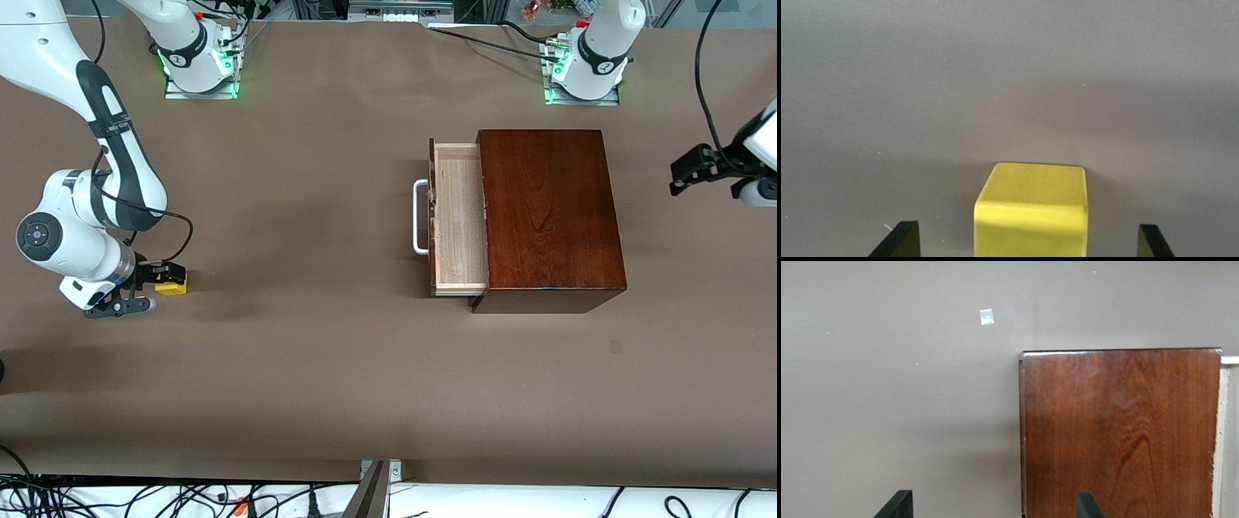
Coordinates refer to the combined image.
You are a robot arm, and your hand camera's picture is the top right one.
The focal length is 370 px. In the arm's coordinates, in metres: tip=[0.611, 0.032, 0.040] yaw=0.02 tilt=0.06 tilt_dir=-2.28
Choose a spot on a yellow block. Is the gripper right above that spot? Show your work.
Yellow block: pixel (1031, 234)
Spot straight below the gripper: (1032, 233)
Offset right in the picture ~ 0.000 m
Offset up in the picture ~ 0.002 m
Picture right, in the arm's axes = (cos(yaw), sin(yaw)) = (cos(0.02), sin(0.02)) = (1.000, 0.020)
Picture up, in the arm's axes = (-sin(yaw), cos(yaw)) = (-0.020, 1.000)
Move = offset right * picture right + offset up * picture up = 0.000 * (1.000, 0.020) + 0.002 * (-0.020, 1.000) = (0.000, 0.002) m
New position = tip + move = (0.611, 0.032) + (0.000, 0.002) = (0.611, 0.034) m
Length of the move = sqrt(0.000**2 + 0.002**2) = 0.002 m
Lined up (within 0.02 m)? 0.002 < 0.02, so yes
